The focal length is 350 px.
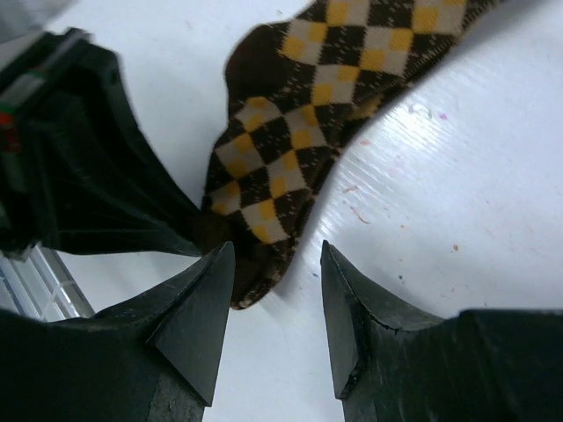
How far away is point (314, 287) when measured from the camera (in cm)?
20.5

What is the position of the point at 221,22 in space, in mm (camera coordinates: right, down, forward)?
(-47, -130, 239)

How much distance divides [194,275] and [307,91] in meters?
0.13

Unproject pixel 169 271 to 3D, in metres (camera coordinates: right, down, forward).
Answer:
(-0.090, 0.047, 0.259)

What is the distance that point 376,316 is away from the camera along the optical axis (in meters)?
0.07

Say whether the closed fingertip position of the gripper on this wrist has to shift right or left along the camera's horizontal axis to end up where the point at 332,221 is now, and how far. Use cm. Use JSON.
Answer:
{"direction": "right", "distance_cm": 3.1}

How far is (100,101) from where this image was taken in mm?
157

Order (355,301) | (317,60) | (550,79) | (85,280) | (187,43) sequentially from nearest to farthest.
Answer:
(355,301)
(550,79)
(317,60)
(187,43)
(85,280)

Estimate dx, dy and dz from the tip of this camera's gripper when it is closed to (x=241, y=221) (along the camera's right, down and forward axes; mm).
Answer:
(-23, -11, 56)

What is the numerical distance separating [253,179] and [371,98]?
8.3 centimetres

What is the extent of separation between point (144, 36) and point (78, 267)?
20.9 centimetres

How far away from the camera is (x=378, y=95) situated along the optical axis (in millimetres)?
180

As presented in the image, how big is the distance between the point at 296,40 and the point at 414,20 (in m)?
0.06

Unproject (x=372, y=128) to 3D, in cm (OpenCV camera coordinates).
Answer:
(4.6, -4.4, 19.0)

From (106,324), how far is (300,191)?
0.452 ft

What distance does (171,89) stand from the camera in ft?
0.85

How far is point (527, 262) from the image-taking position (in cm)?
15.6

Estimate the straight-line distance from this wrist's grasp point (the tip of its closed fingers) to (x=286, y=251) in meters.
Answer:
0.05

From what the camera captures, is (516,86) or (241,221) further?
(241,221)

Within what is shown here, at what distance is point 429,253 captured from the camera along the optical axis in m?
0.18

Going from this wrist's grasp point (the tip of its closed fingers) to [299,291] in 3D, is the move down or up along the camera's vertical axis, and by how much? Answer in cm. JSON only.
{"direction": "down", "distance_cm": 3.1}

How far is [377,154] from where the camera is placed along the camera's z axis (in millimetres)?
188

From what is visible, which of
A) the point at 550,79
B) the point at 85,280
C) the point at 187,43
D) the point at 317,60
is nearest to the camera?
the point at 550,79

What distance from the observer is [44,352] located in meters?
0.04

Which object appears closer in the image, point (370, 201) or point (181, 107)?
point (370, 201)

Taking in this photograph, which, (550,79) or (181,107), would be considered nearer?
(550,79)

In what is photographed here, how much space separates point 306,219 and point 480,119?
0.10m
